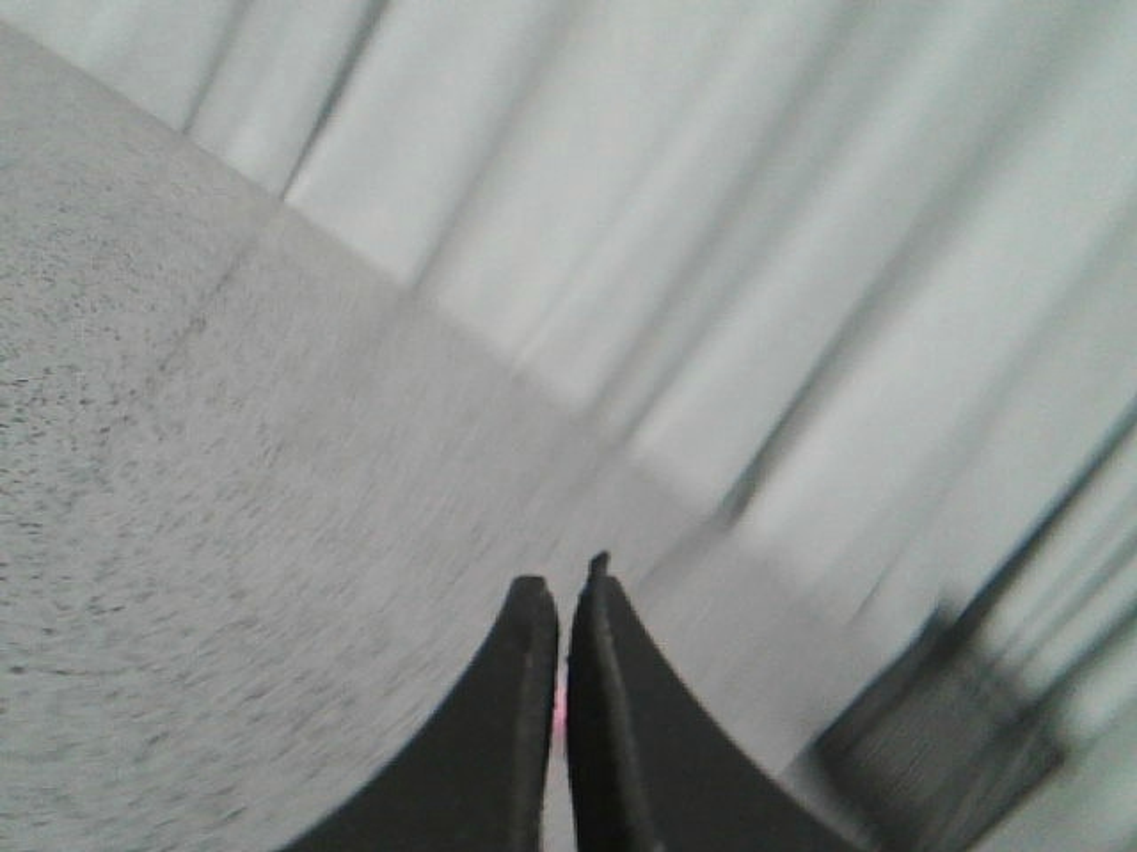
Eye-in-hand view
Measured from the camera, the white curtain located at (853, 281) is 0.643 m away.
